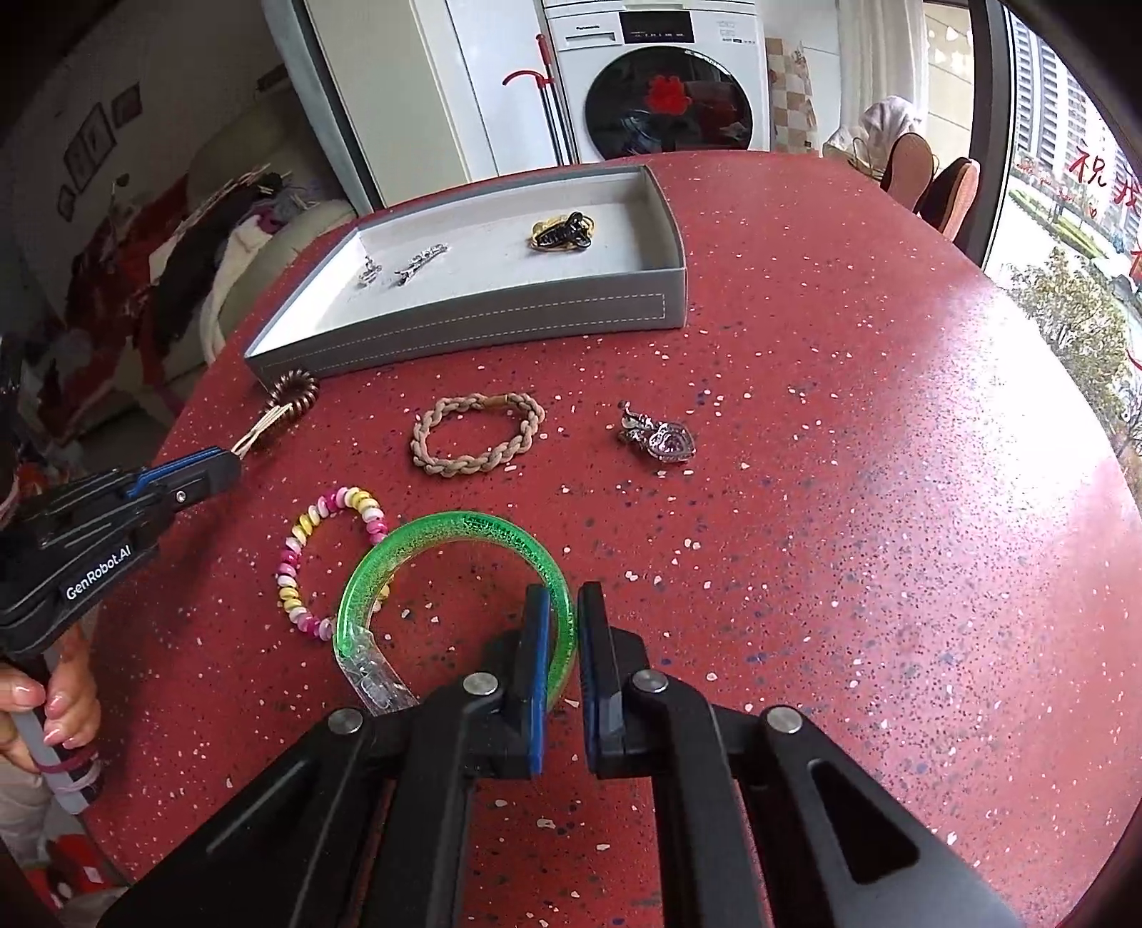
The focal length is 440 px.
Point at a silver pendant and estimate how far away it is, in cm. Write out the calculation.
Position in the image: (657, 443)
Endpoints: (620, 424), (694, 452)
Size in the image = √((694 − 620)² + (452 − 424)²) = 79 px
Actual size ≈ 3.2 cm
Depth = focal length × actual size ÷ size in the image = 440 × 3.2 ÷ 79 = 17.8 cm
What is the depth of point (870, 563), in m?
0.13
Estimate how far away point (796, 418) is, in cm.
16.9
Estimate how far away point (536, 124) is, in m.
0.99
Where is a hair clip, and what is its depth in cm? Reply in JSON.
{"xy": [261, 427], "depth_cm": 21.2}
